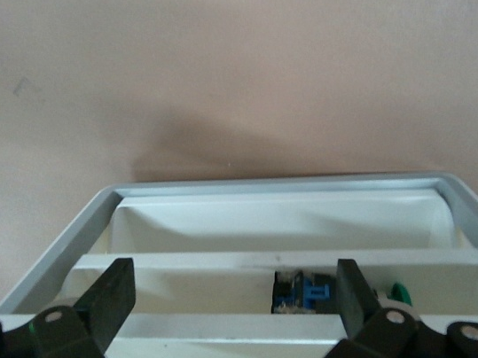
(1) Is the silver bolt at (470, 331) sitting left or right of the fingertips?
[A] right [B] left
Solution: [A] right
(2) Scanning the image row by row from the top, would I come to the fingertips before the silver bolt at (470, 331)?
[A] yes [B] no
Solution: [A] yes
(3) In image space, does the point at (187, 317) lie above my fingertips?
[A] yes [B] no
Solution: [B] no
